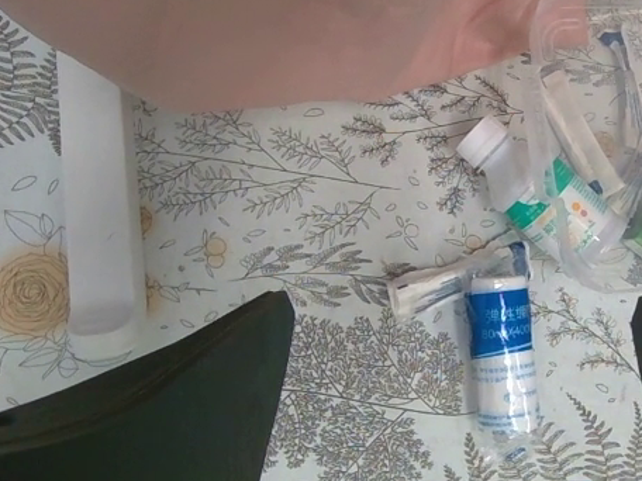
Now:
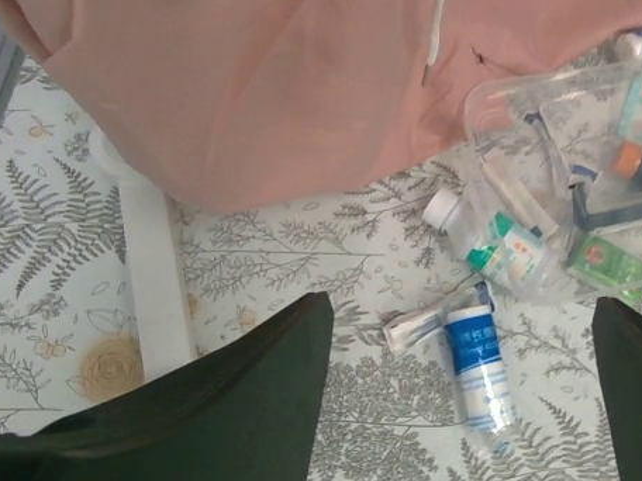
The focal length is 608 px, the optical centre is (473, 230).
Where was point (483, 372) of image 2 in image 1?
[507, 362]
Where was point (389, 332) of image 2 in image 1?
[394, 292]
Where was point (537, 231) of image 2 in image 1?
[596, 187]
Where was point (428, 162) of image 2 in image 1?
[471, 77]
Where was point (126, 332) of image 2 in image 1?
[54, 245]
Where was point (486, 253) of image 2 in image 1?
[534, 210]
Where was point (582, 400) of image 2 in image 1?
[618, 402]
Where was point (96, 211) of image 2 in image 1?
[26, 78]
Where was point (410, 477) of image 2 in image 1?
[398, 472]
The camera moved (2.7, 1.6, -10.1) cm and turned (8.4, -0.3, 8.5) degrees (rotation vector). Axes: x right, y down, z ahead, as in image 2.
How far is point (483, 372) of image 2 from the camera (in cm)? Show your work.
In image 1: (507, 362)
Lens distortion: small
Without the rotation = (507, 362) rotated by (-8.4, 0.3, -8.5) degrees = (539, 452)
Shift in y = 452 − 372 = 80 px
Pixels from centre = 452 − 230 = 222 px
Depth = (focal length × move down − pixels from centre × move ahead) ÷ shift = (608 × 1.6 − 222 × (-10.1)) ÷ 80 = (972.8 − (-2242.2)) ÷ 80 = 3215 ÷ 80 = 40.2 cm
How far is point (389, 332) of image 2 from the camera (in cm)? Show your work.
In image 1: (394, 292)
Lens distortion: small
Without the rotation = (394, 292) rotated by (-8.4, 0.3, -8.5) degrees = (412, 395)
Shift in y = 395 − 332 = 63 px
Pixels from centre = 395 − 230 = 165 px
Depth = (focal length × move down − pixels from centre × move ahead) ÷ shift = (608 × 1.6 − 165 × (-10.1)) ÷ 63 = (972.8 − (-1666.5)) ÷ 63 = 2639.3 ÷ 63 = 41.9 cm
